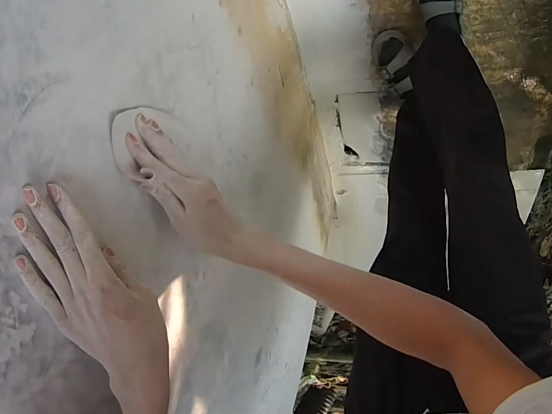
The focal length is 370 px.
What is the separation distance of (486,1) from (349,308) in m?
0.818

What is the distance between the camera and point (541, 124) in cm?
91.9

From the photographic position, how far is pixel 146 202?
0.380 meters

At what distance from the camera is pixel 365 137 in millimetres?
1159

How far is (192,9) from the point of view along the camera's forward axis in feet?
1.419

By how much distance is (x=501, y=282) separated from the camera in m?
0.395

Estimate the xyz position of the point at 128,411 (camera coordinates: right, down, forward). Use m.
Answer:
(-0.123, 0.181, 0.267)

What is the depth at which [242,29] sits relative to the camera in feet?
1.908

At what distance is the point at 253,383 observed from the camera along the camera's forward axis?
66.4 centimetres

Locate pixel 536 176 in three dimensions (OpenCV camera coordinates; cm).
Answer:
(92.6, -7.5, 107.7)

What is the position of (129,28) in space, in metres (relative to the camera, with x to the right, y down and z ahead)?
(-0.151, -0.180, 0.326)

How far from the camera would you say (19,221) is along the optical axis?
0.718ft

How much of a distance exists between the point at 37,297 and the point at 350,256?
1.550m

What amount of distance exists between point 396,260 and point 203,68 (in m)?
0.417

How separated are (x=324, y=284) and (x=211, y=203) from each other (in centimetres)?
14.0

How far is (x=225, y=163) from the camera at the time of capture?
54.8cm

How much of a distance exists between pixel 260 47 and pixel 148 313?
55.2cm

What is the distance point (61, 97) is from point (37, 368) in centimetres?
22.5
